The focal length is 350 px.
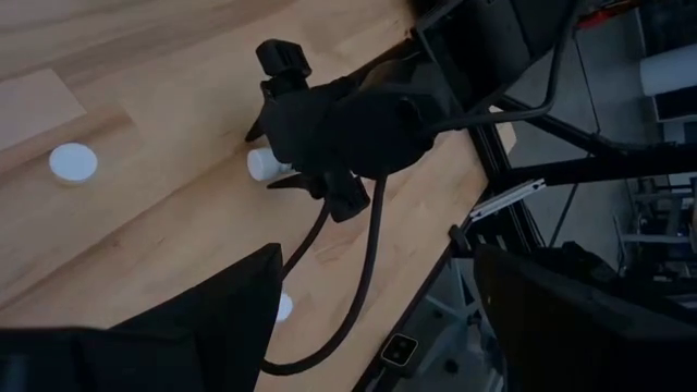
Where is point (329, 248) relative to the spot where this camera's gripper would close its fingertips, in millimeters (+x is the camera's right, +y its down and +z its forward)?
(-38, 45, 348)

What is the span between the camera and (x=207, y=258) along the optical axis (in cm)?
35.4

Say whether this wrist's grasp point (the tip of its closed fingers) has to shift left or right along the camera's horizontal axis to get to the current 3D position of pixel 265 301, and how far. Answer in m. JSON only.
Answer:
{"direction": "left", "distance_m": 0.032}

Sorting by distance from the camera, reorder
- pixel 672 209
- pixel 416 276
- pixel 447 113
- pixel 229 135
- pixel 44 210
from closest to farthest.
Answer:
1. pixel 447 113
2. pixel 44 210
3. pixel 229 135
4. pixel 416 276
5. pixel 672 209

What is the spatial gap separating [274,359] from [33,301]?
22.8cm

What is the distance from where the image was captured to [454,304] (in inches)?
75.41

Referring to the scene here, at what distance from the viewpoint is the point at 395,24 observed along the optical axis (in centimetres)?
57.9

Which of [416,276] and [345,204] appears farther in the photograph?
[416,276]

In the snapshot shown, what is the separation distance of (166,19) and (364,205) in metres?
0.266

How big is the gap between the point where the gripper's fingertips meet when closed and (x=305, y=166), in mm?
188

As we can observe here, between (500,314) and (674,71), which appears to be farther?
(674,71)

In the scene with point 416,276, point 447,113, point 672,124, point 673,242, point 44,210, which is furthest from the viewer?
point 672,124

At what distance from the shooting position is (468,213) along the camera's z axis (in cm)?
69.0

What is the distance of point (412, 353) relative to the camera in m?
0.472

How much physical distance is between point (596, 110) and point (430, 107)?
493.1 centimetres

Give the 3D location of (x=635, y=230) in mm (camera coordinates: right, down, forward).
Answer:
(3866, 419, 4738)

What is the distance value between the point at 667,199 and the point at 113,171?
630.5 cm

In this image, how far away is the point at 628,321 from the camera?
61 millimetres

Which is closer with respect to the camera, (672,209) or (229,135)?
(229,135)

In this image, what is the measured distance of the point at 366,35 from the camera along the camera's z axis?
531 mm

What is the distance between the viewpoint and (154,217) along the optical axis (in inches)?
12.76

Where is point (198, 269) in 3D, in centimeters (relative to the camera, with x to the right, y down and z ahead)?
(-15.0, 6.9, 34.8)

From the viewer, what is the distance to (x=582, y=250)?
30.64 inches

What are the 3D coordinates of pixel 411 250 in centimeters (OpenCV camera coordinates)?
(9.6, 8.2, 56.6)

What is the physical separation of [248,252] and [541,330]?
34.6 centimetres

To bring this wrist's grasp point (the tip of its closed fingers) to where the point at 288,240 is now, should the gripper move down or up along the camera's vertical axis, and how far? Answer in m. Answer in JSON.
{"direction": "down", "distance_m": 0.029}

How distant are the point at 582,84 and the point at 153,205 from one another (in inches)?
190.84
